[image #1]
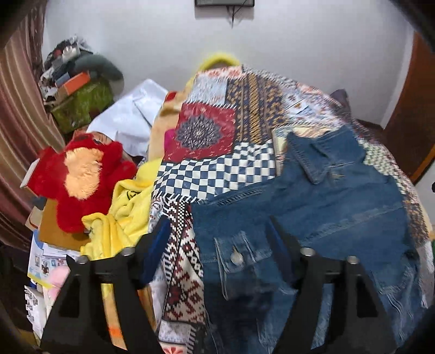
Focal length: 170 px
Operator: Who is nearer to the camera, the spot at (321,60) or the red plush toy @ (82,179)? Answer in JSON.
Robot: {"answer": "red plush toy @ (82,179)"}
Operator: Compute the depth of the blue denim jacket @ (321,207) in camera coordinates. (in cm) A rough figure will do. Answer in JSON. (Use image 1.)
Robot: {"answer_cm": 23}
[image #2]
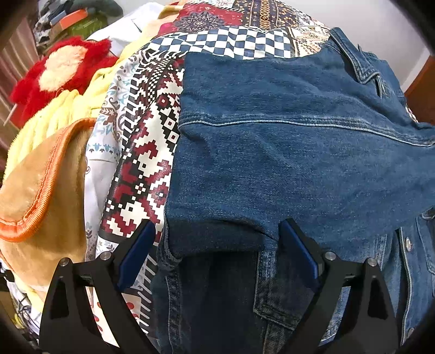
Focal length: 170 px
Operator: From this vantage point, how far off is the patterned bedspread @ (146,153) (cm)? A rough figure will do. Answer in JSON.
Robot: {"answer_cm": 14}
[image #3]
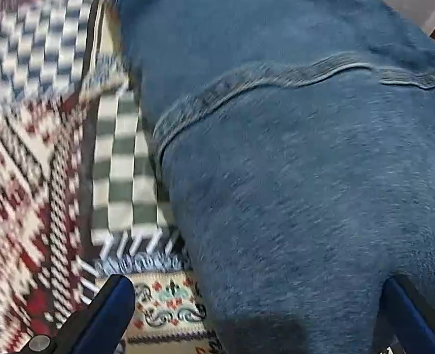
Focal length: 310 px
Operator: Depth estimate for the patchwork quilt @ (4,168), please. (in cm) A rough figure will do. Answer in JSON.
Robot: {"answer_cm": 19}
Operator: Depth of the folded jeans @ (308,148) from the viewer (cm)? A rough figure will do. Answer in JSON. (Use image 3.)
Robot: {"answer_cm": 11}
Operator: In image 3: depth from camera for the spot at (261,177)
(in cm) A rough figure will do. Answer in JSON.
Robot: {"answer_cm": 11}
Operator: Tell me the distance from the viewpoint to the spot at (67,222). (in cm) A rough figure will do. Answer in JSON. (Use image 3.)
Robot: {"answer_cm": 17}
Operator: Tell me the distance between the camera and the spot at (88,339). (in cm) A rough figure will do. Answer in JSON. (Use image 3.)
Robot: {"answer_cm": 7}
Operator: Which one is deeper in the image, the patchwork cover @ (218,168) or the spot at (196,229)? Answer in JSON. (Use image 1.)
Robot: {"answer": "patchwork cover @ (218,168)"}
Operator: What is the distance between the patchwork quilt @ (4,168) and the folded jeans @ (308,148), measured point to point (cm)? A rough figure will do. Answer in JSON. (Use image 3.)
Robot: {"answer_cm": 21}
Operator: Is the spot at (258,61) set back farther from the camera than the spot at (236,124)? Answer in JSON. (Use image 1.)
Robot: {"answer": true}
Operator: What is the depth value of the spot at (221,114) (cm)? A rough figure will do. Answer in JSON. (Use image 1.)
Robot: {"answer_cm": 45}
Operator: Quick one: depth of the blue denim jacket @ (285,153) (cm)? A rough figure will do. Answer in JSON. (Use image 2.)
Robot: {"answer_cm": 11}
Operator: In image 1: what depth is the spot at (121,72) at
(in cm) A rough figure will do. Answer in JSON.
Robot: {"answer_cm": 109}
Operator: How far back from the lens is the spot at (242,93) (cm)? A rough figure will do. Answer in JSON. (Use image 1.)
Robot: {"answer_cm": 47}
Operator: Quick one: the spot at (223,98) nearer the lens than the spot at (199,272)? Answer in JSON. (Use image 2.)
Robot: {"answer": false}
